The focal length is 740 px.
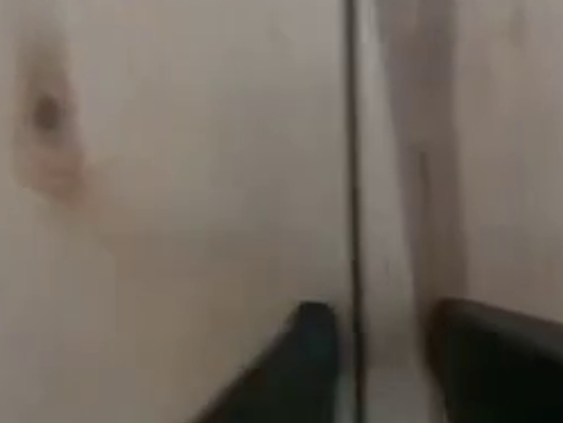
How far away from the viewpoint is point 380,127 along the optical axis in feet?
0.331

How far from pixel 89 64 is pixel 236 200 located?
0.091ft

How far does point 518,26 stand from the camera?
98 mm

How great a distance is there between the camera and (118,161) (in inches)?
4.09

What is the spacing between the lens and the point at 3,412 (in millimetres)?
107

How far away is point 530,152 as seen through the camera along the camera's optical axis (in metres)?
0.099

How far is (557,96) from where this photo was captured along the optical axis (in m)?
0.098

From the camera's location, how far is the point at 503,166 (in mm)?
100

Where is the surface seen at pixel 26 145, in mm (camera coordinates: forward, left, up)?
(104, 36, 9)

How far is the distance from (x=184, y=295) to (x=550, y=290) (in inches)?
2.02

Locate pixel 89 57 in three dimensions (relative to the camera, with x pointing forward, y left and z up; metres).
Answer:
(0.103, 0.027, 0.021)

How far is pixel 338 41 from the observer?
100 millimetres

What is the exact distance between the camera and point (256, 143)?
0.336 feet

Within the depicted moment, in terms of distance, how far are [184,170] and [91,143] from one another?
0.014 metres

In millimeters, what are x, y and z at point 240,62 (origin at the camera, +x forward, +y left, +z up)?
(102, 6, 21)

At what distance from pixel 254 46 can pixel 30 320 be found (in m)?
0.050

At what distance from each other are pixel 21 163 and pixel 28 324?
0.023m

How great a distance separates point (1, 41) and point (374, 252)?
6.0cm
